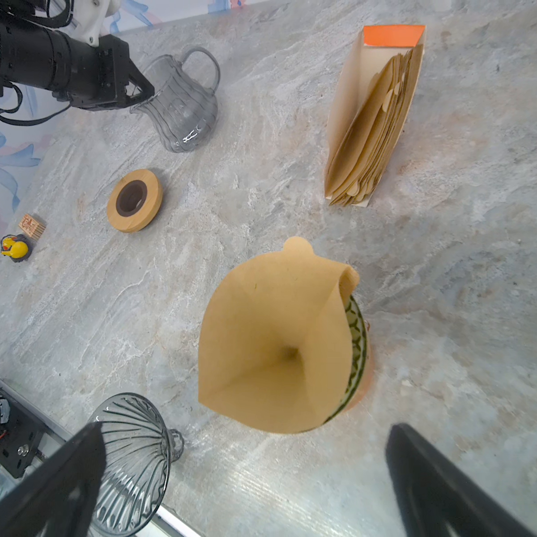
Depth comparison between the yellow duck at (x=14, y=243) and the brown paper coffee filter at (x=274, y=340): which is farther? Answer: The yellow duck is more distant.
How wide do my fingers need to spread to hold the brown paper coffee filter at (x=274, y=340)? Measure in cm. Answer: 8.6 cm, roughly.
